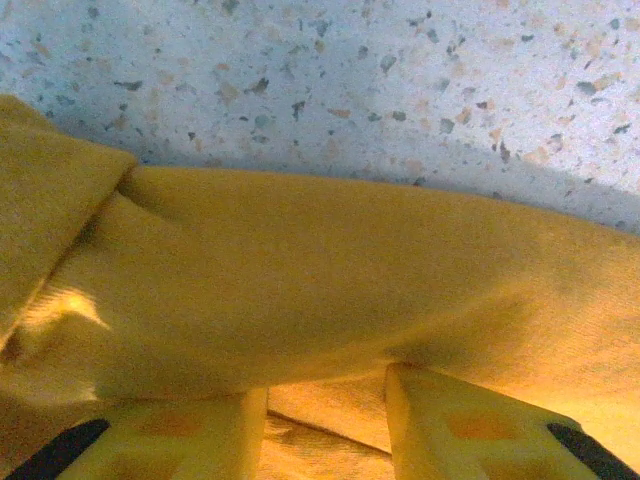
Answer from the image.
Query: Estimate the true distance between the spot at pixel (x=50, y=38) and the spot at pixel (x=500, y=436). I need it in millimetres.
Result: Close to 102 mm.
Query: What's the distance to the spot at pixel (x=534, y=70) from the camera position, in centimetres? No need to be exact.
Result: Around 8 cm.
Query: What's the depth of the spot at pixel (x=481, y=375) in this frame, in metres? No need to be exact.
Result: Depth: 0.09 m.
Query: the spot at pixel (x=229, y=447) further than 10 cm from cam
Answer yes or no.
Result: no
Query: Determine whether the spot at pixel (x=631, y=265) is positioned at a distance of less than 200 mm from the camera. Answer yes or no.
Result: yes
